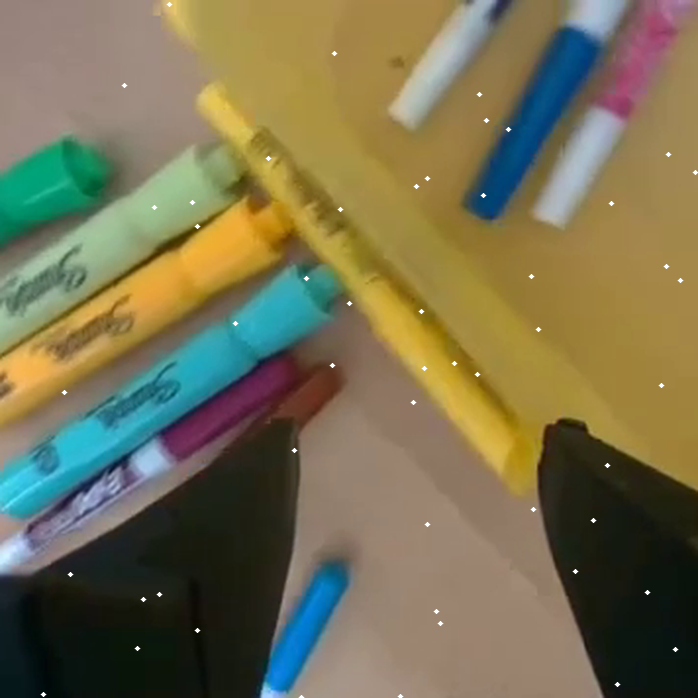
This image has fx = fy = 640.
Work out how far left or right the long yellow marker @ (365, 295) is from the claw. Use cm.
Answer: Left: 1.2 cm
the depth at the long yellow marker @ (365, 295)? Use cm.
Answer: About 17.4 cm
